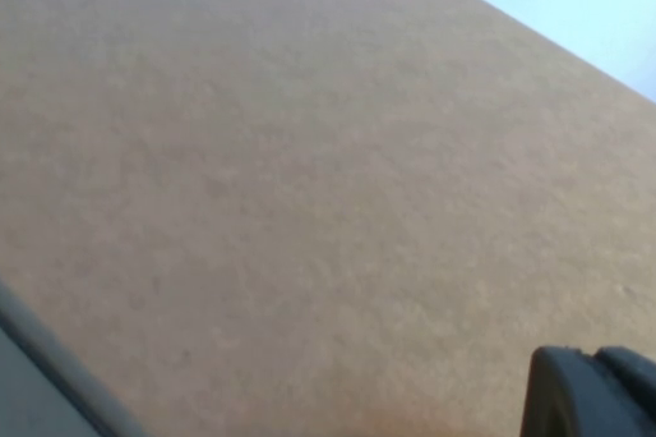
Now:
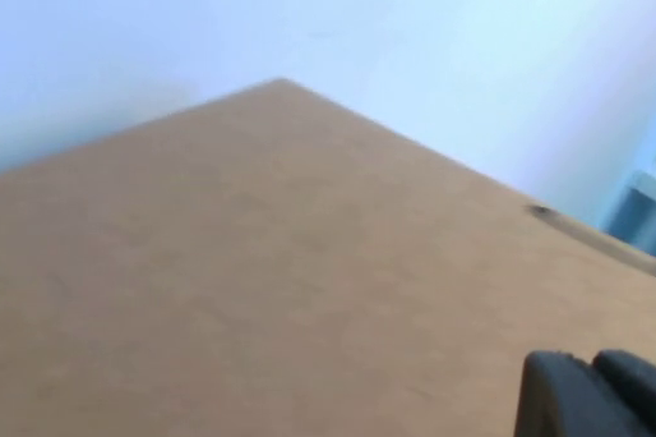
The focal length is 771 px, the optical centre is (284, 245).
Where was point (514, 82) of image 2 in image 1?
[639, 23]
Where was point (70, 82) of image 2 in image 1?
out of view
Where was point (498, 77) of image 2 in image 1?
[625, 12]
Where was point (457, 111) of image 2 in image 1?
[577, 41]
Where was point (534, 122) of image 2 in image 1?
[645, 76]
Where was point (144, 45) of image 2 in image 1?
out of view
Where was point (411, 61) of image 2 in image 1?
out of view
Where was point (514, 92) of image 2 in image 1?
[636, 35]
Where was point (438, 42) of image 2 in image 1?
out of view
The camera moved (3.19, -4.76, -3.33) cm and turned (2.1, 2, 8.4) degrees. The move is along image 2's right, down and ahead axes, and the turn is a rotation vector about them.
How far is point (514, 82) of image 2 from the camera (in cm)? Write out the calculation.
Match in image 1: (639, 23)
Lens distortion: small
Without the rotation = (639, 23) rotated by (-2.1, -2, -8.4) degrees = (570, 10)
Shift in y = 10 - 82 = -72 px
Pixels from centre = 10 - 245 = -235 px
Depth = (focal length * move down - pixels from centre * move ahead) / shift = (771 * (-4.76) - (-235) * (-3.33)) / (-72) = (-3669.96 - 782.55) / (-72) = -4452.51 / (-72) = 61.8 cm
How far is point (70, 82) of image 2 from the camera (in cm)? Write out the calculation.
Match in image 1: out of view, so can't triangulate
Depth ~ 31.4 cm
